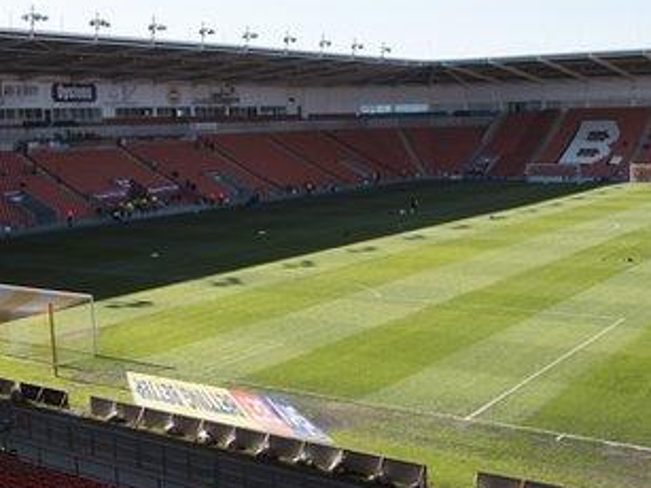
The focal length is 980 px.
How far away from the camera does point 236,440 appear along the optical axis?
19.7 m

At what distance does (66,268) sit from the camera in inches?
1620

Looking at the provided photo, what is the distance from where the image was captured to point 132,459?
18.8m

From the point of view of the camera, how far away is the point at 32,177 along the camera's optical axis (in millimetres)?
59048

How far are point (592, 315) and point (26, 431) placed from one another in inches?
682

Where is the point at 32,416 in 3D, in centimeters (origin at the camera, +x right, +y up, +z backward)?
(-616, -363, -2077)

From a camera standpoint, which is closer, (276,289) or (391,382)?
(391,382)

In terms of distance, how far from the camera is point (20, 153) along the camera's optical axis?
61.4 metres

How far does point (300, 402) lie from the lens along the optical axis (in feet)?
74.4

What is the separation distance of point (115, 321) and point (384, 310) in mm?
8577

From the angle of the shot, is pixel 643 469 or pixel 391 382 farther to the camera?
pixel 391 382

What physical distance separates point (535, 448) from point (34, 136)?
1971 inches

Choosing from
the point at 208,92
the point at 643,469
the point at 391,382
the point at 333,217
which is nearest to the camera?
the point at 643,469

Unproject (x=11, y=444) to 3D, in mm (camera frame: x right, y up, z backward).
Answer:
(-6287, -4008, -19778)

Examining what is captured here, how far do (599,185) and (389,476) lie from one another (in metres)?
58.9

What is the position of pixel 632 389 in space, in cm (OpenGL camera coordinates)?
(710, -335, -2283)

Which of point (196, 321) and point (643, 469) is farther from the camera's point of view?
point (196, 321)

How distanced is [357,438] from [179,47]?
136ft

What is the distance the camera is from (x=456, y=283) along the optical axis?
35569 mm

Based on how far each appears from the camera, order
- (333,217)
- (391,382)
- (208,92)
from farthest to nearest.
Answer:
(208,92)
(333,217)
(391,382)

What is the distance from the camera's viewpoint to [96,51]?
56.3 meters

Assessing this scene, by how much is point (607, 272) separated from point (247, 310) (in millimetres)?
14075

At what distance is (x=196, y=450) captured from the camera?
19268 millimetres
